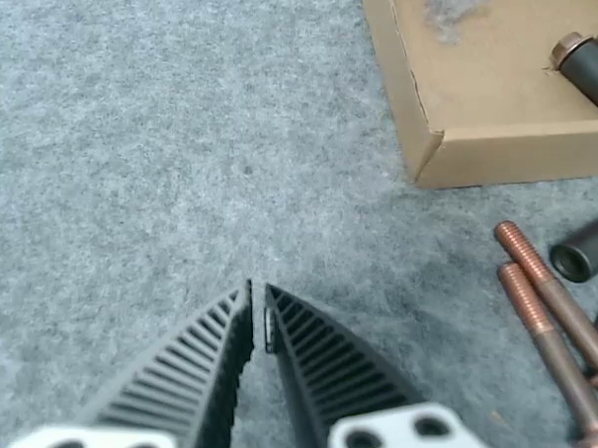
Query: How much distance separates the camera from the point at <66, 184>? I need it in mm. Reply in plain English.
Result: The point at <66, 184> lies at roughly 194 millimetres from the camera.
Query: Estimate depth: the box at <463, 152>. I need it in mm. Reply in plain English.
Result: Measured from the camera, the box at <463, 152> is 167 millimetres away.
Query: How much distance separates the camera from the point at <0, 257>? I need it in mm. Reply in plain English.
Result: The depth of the point at <0, 257> is 180 millimetres.
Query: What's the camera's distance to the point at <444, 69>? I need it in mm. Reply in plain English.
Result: The range from the camera to the point at <444, 69> is 219 millimetres.
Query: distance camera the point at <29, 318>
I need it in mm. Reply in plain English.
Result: In this image, the depth of the point at <29, 318> is roughly 169 millimetres.
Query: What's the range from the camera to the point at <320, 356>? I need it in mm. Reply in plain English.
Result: The range from the camera to the point at <320, 356> is 95 millimetres.
